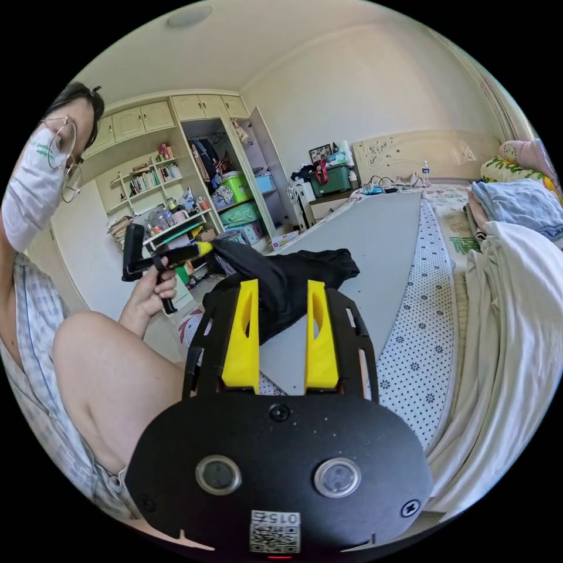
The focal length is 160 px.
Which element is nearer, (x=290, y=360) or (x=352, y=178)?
(x=290, y=360)

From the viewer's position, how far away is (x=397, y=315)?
28.3cm

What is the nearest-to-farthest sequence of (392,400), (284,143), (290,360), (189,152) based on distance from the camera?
(392,400)
(290,360)
(189,152)
(284,143)

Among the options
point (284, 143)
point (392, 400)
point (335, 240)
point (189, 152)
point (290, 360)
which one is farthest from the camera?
point (284, 143)

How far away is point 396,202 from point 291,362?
4.680 ft

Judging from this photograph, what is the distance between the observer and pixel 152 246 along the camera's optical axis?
195.3 centimetres

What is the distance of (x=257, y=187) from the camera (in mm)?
2763

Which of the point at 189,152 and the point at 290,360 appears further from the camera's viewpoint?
the point at 189,152

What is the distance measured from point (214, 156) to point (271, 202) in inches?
60.97

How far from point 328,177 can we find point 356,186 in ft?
1.53

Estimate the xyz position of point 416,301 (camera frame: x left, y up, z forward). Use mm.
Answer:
(-291, -32, 291)

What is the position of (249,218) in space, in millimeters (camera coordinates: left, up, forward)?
(650, 1296, 2957)

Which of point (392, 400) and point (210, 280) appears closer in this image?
point (392, 400)

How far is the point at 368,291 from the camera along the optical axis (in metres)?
0.37

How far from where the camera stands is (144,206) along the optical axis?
2121 millimetres

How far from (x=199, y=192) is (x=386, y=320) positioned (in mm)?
3147

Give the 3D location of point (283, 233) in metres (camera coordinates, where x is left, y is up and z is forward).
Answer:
(0.002, 1.179, 3.533)

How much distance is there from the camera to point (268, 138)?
250.1 centimetres

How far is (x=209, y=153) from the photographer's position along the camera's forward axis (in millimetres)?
2289

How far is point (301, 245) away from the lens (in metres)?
0.84

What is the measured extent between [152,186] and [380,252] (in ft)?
11.52

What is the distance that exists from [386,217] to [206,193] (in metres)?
2.64

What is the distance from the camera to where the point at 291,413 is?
0.05m
